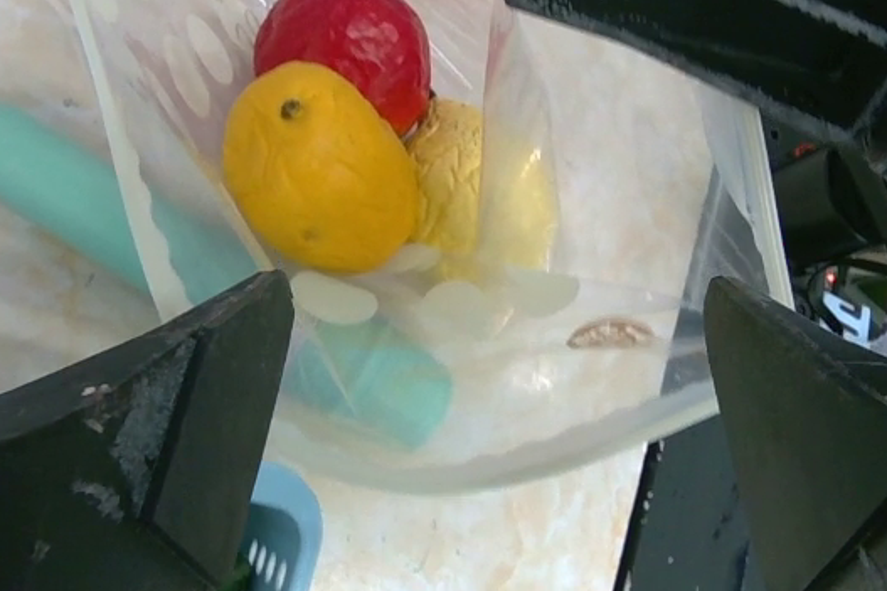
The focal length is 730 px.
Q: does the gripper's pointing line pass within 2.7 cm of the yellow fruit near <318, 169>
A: No.
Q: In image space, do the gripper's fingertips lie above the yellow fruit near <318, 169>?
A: No.
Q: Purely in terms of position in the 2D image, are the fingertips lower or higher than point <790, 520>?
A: Higher.
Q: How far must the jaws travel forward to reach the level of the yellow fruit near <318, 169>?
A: Approx. 0.073 m.
